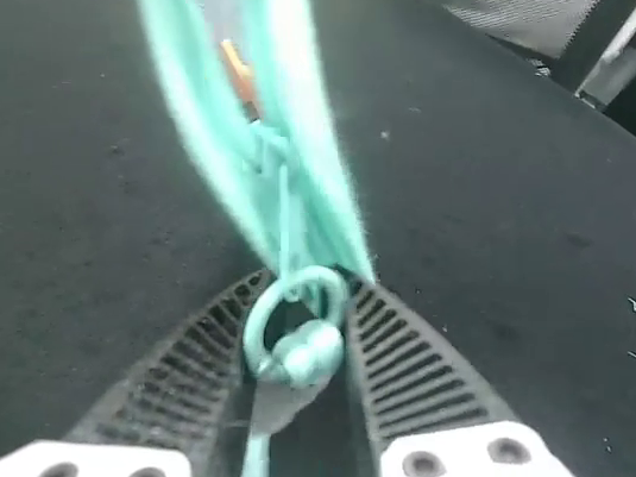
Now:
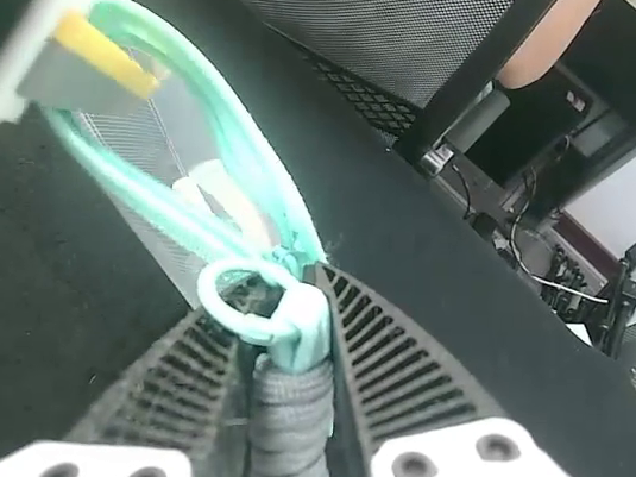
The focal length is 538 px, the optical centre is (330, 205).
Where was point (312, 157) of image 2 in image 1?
[462, 71]
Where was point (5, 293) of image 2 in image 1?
[186, 188]
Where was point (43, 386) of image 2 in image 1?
[232, 268]
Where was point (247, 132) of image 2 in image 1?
moved
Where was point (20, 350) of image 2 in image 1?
[207, 236]
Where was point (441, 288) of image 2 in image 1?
[635, 191]
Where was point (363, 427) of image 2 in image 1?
on the gripper
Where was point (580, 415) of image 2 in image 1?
out of view
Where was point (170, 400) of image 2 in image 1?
on the gripper
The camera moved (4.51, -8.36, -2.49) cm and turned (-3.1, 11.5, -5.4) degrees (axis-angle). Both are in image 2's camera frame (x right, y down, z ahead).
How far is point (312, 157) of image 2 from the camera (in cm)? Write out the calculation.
In image 1: (462, 71)
Lens distortion: small
Corrected for the turn = (462, 71) rotated by (3.1, -11.5, 5.4) degrees = (366, 52)
Parallax in y = 52 - 157 = -105 px
Pixels from centre = 52 - 205 = -153 px
Depth = (focal length × move down - pixels from centre × move ahead) / parallax = (538 × (-8.36) - (-153) × (-2.49)) / (-105) = (-4497.68 - 380.97) / (-105) = -4878.65 / (-105) = 46.5 cm
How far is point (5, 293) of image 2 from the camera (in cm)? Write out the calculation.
In image 1: (186, 188)
Lens distortion: small
Corrected for the turn = (186, 188) rotated by (3.1, -11.5, 5.4) degrees = (65, 136)
Parallax in y = 136 - 293 = -157 px
Pixels from centre = 136 - 205 = -69 px
Depth = (focal length × move down - pixels from centre × move ahead) / parallax = (538 × (-8.36) - (-69) × (-2.49)) / (-157) = (-4497.68 - 171.81) / (-157) = -4669.49 / (-157) = 29.7 cm
